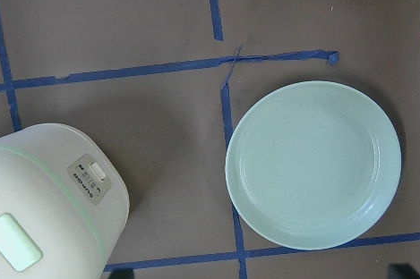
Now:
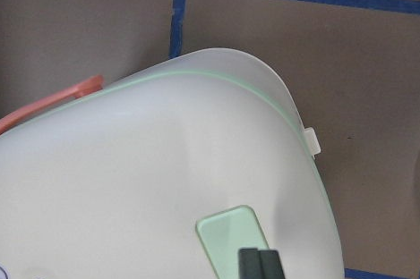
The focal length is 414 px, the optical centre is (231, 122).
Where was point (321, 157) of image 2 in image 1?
[140, 181]
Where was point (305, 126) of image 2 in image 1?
[122, 161]
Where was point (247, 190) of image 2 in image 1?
[6, 202]
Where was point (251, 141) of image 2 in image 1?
[3, 176]
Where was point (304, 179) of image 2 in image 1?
[43, 190]
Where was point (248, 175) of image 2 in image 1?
[4, 194]
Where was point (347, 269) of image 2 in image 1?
[186, 257]
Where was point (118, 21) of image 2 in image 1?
out of view
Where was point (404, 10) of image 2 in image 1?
[158, 71]
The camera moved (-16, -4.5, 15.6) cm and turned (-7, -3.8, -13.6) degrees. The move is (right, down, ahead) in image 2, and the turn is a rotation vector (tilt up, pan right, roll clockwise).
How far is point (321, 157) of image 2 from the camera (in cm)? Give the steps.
In image 1: (140, 181)
Lens distortion: small
Corrected for the turn = (140, 181) rotated by (7, 3.8, 13.6) degrees = (164, 111)
Shift in x = 164 - 321 = -157 px
Pixels from centre = 164 - 231 = -67 px
Depth = (focal length · move right - pixels from centre · move ahead) / shift = (414 · (-16) - (-67) · 15.6) / (-157) = (-6624 - (-1045.2)) / (-157) = -5578.8 / (-157) = 35.5 cm
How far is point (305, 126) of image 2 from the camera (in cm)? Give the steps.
In image 1: (122, 161)
Lens distortion: small
Corrected for the turn = (122, 161) rotated by (7, 3.8, 13.6) degrees = (151, 87)
Shift in x = 151 - 305 = -154 px
Pixels from centre = 151 - 231 = -80 px
Depth = (focal length · move right - pixels from centre · move ahead) / shift = (414 · (-16) - (-80) · 15.6) / (-154) = (-6624 - (-1248)) / (-154) = -5376 / (-154) = 34.9 cm
